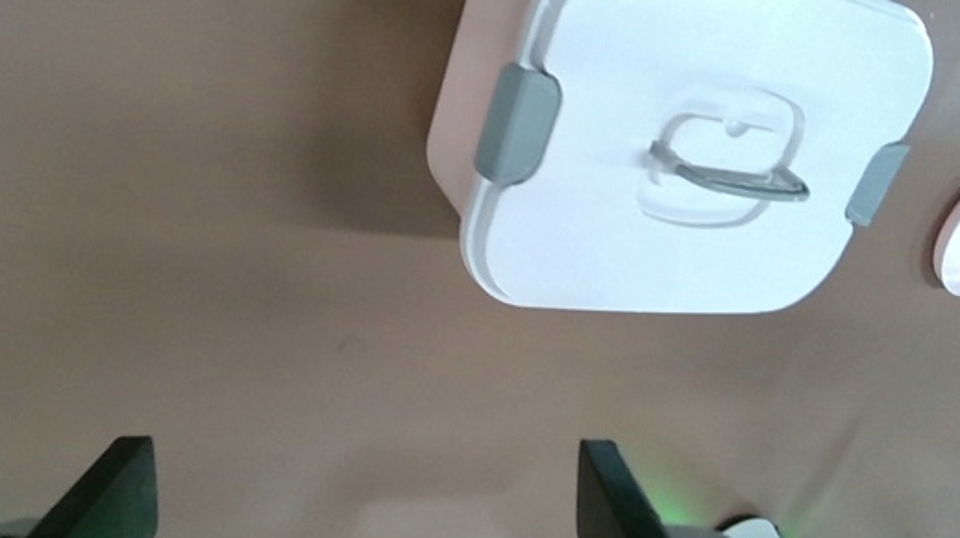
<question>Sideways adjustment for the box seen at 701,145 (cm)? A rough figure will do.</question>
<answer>right 19 cm</answer>
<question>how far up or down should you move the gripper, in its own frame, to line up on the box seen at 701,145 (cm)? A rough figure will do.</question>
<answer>up 8 cm</answer>
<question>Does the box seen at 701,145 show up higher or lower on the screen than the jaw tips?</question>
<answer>higher</answer>
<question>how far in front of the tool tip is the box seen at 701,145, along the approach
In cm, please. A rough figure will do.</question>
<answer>roughly 29 cm</answer>
